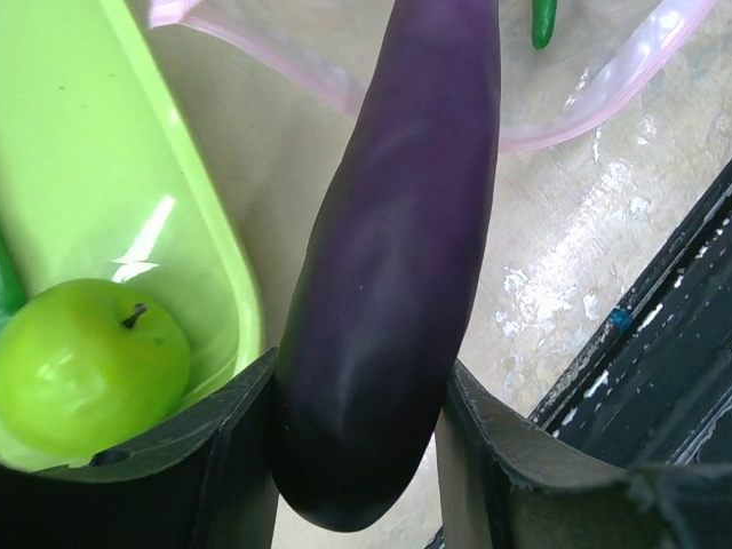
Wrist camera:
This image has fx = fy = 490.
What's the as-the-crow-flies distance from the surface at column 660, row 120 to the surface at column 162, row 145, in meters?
0.26 m
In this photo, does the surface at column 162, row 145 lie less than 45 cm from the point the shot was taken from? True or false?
True
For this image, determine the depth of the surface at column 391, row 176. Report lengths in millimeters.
116 mm
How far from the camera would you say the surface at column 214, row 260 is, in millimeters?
267 mm
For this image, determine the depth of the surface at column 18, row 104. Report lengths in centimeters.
26 cm
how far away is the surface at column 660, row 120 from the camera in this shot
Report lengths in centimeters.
25 cm
